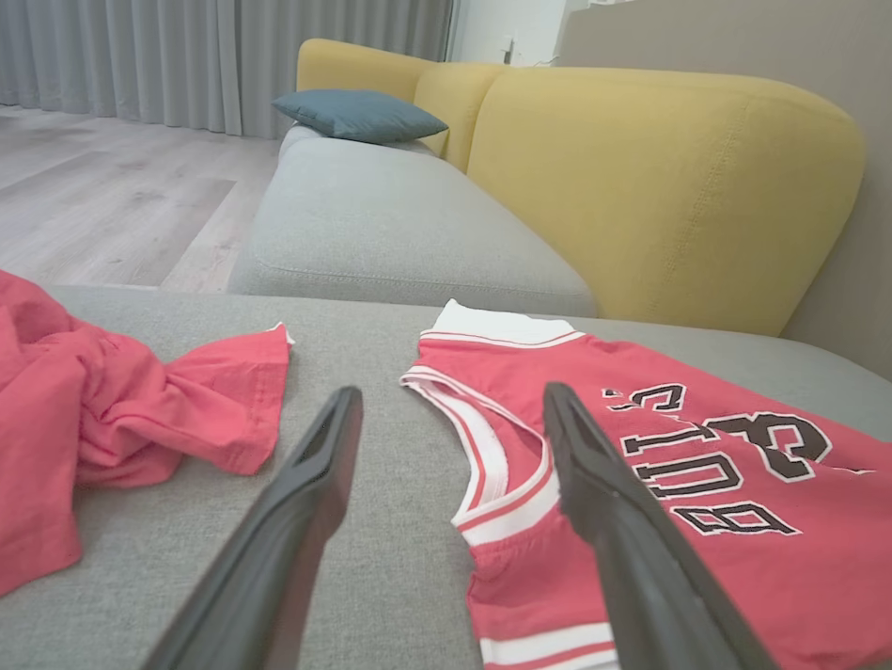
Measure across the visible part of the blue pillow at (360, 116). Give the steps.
True size: about 56.9 cm
Endpoints: (282, 113), (437, 119)
Size in the image = sqrt((437 - 282)^2 + (119 - 113)^2) = 155 px
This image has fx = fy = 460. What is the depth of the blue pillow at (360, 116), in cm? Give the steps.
Depth = focal length * true size / size in the image = 460 * 56.9 / 155 = 168.9 cm
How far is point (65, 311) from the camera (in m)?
0.29
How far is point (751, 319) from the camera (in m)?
0.75
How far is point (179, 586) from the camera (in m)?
0.19
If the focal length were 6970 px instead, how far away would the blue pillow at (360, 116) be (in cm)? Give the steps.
Depth = focal length * true size / size in the image = 6970 * 56.9 / 155 = 2558.7 cm
